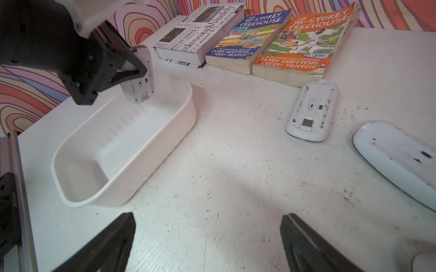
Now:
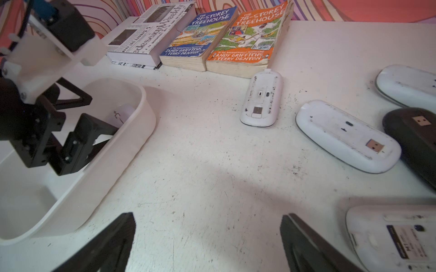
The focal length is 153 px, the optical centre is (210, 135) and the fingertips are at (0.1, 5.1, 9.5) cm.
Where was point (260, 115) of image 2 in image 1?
[310, 129]
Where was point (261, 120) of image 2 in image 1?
[311, 133]
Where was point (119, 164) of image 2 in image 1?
[160, 152]
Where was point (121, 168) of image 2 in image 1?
[162, 157]
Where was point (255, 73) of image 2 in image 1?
[307, 83]
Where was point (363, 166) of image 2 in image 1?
out of view
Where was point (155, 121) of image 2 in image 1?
[195, 118]
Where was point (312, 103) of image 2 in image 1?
[377, 124]
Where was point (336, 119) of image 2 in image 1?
[408, 147]
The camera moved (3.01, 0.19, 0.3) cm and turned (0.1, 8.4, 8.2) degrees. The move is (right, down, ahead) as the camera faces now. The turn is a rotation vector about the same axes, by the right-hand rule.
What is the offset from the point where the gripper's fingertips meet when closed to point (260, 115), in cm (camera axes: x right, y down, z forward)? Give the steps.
In image 1: (310, 129)
Lens distortion: small
With the camera's turn undone = (310, 129) rotated by (-0.1, -8.4, -8.2) degrees = (279, 118)
Disparity in x = 279 - 260 = 19 px
Pixels from centre = 279 - 210 = 69 px
Depth = (focal length * move right - pixels from centre * move ahead) / disparity = (153 * 3.01 - 69 * 0.3) / 19 = (460.53 - 20.7) / 19 = 439.83 / 19 = 23.1 cm
Right of the camera: about 7.6 cm
Down from the camera: about -2.8 cm
From the fingertips = (right, down, depth) - fingertips = (7.6, -2.8, 23.1) - (0.1, 5.1, 9.5) = (7.5, -7.9, 13.6) cm
Is that point where the fingertips would close? no
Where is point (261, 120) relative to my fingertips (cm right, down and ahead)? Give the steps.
In image 1: (311, 133)
Lens distortion: small
With the camera's turn undone = (311, 133) rotated by (-0.1, -8.4, -8.2) degrees = (280, 122)
Disparity in x = 280 - 261 = 19 px
Pixels from centre = 280 - 210 = 70 px
Depth = (focal length * move right - pixels from centre * move ahead) / disparity = (153 * 3.01 - 70 * 0.3) / 19 = (460.53 - 21) / 19 = 439.53 / 19 = 23.1 cm
Right of the camera = (x - centre x) * depth / focal length = (261 - 210) * 23.1 / 153 = 7.7 cm
Down from the camera = (y - centre y) * depth / focal length = (120 - 135) * 23.1 / 153 = -2.3 cm
From the fingertips = (right, down, depth) - fingertips = (7.7, -2.3, 23.1) - (0.1, 5.1, 9.5) = (7.6, -7.4, 13.6) cm
Is that point where the fingertips would close? no
